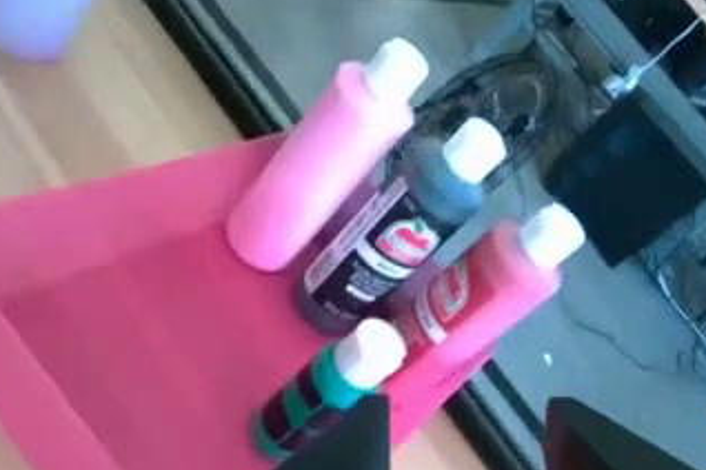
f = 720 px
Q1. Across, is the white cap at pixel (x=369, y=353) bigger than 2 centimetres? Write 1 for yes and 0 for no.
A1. 1

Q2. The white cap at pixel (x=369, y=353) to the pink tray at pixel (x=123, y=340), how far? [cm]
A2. 13.5

